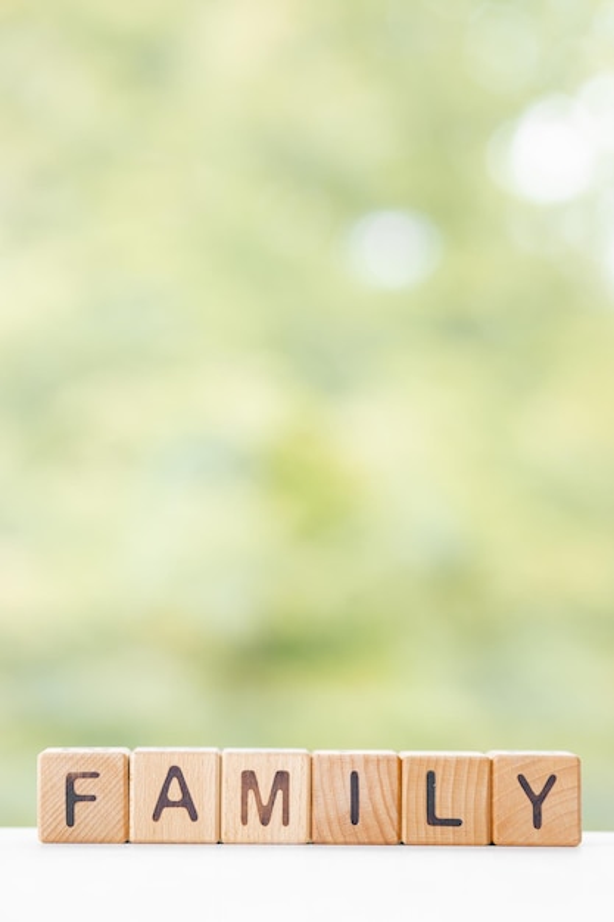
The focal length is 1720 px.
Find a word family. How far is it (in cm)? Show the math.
Location: (308, 797)
Edges: (39, 797), (577, 797)
Span in the image = 577 - 39 = 538 px
True span ≈ 17.8 cm
Distance from the camera = focal length × true span / span in the image = 1720 × 17.8 / 538 = 56.9 cm
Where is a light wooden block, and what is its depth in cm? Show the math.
Location: (83, 796)
Edges: (75, 841), (90, 748)
Span in the image = √((90 - 75)² + (841 - 748)²) = 94 px
True span ≈ 3.1 cm
Distance from the camera = focal length × true span / span in the image = 1720 × 3.1 / 94 = 56.7 cm
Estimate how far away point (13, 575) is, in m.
0.677
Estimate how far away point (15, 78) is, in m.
0.692
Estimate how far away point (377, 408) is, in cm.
68.3
